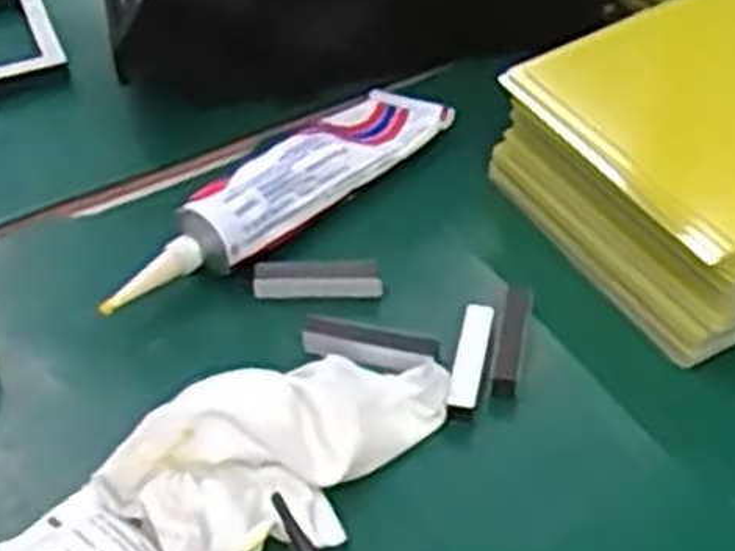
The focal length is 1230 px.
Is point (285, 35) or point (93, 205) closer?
point (93, 205)

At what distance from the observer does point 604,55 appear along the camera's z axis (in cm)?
53.9

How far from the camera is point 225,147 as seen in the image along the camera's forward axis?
22.63 inches

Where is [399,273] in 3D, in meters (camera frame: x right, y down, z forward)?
(0.013, -0.001, 0.511)

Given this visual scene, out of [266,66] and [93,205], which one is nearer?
[93,205]

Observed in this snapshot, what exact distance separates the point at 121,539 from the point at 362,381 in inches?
4.15

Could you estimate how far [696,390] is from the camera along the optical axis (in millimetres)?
467

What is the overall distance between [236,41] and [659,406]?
0.275 metres

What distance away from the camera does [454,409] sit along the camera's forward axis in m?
0.448

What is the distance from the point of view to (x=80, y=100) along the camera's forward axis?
0.608 metres

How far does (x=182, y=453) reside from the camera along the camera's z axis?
0.405 metres

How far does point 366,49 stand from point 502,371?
22.7cm

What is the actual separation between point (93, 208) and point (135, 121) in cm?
6.5

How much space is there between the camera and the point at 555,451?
17.76 inches

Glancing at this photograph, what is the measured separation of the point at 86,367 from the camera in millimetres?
482

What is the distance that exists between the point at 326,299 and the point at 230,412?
96 millimetres

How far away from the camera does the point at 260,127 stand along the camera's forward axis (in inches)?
23.25

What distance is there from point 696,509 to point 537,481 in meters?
0.056

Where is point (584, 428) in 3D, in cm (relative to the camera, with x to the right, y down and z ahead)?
(8.0, 5.6, 45.7)

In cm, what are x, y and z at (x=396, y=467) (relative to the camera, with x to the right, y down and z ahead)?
(1.1, 6.8, 44.2)
